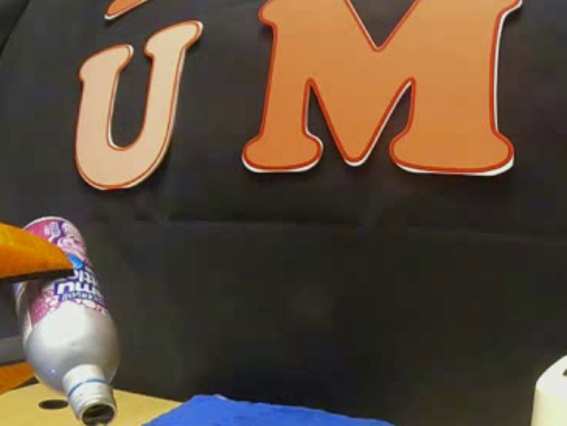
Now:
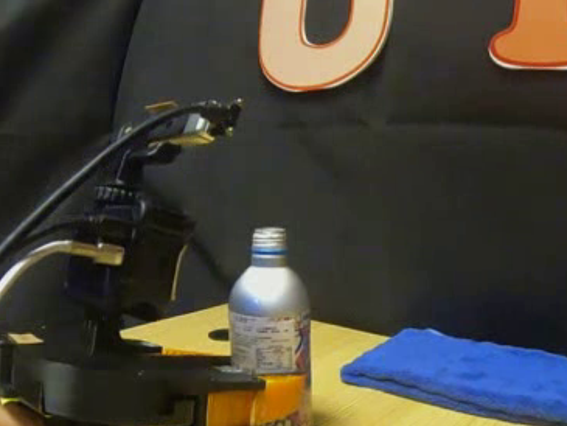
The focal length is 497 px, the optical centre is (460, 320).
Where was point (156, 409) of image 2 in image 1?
moved
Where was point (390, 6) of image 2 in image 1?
[174, 113]
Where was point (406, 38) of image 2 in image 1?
[185, 141]
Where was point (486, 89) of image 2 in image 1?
[244, 187]
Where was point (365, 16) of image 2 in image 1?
[155, 121]
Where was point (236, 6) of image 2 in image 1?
[63, 99]
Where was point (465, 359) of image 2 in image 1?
[236, 418]
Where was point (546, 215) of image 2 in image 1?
[289, 293]
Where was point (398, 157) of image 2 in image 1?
[178, 249]
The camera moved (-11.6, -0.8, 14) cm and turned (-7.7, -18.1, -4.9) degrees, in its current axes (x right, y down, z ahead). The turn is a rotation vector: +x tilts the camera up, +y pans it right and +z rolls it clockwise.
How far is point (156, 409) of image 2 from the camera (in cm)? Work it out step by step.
In image 1: it moved, so can't triangulate
Depth ≈ 20.9 cm
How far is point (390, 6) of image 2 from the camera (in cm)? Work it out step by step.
In image 1: (174, 113)
Lens distortion: too large to triangulate
Depth ≈ 56.9 cm
